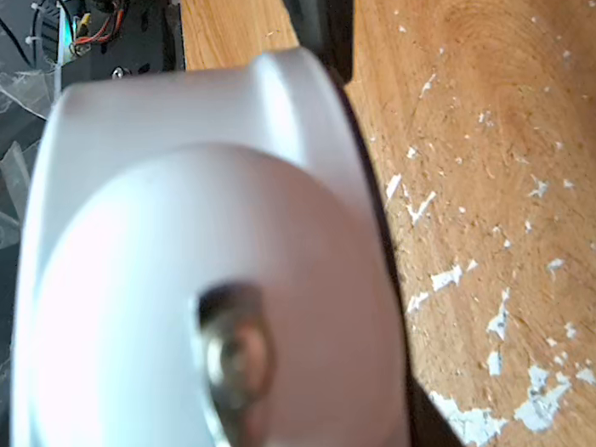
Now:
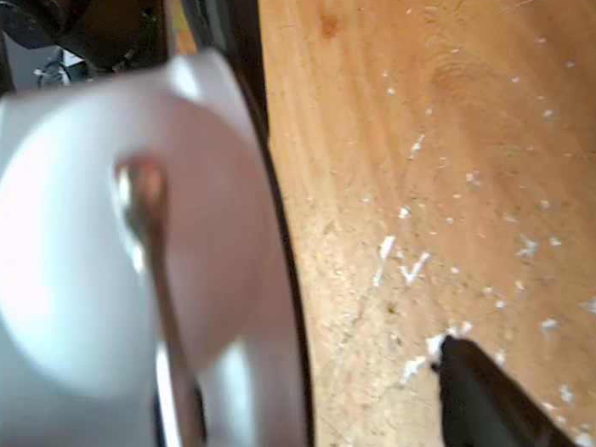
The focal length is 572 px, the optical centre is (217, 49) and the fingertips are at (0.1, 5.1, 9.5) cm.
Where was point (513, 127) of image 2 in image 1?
[529, 67]
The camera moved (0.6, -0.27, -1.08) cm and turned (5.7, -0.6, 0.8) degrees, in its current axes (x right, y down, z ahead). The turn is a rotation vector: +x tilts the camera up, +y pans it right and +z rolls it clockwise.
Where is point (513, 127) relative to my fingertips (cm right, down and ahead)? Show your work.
Match in image 1: (529, 67)
Lens distortion: small
Corrected for the turn = (529, 67) rotated by (-5.7, 0.6, -0.8) degrees = (540, 120)
Shift in x = 540 - 513 = 27 px
Pixels from centre = 540 - 217 = 323 px
Depth = (focal length * move right - pixels from centre * move ahead) / shift = (572 * 0.6 - 323 * (-1.08)) / 27 = (343.2 - (-348.84)) / 27 = 692.04 / 27 = 25.6 cm
Right of the camera: about 13.3 cm
Down from the camera: about 3.2 cm
From the fingertips = (right, down, depth) - fingertips = (13.3, 3.2, 25.6) - (0.1, 5.1, 9.5) = (13.2, -1.9, 16.1) cm
If I closed now, would that point be between the fingertips? no
